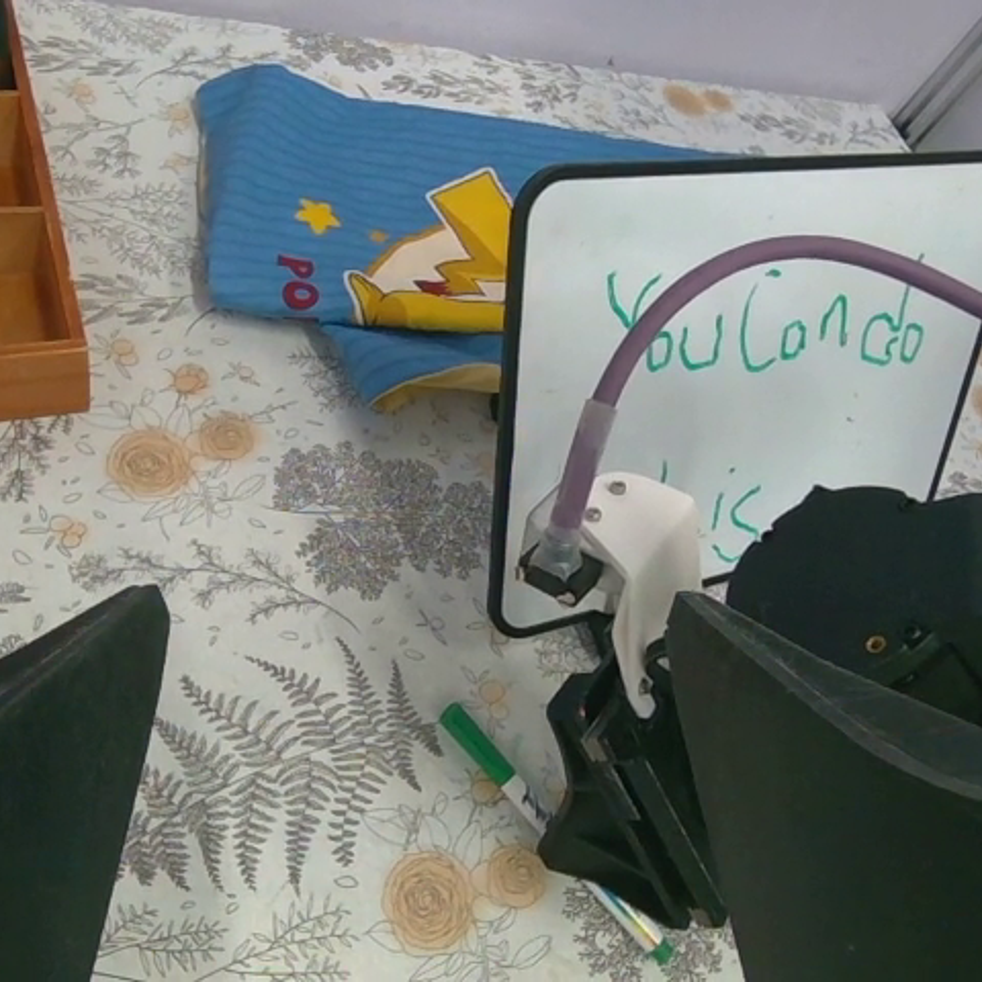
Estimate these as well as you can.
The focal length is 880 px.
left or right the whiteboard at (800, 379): Right
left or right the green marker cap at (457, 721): Right
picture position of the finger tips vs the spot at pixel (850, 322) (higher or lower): Lower
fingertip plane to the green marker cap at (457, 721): 9.8 cm
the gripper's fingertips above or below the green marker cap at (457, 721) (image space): Above
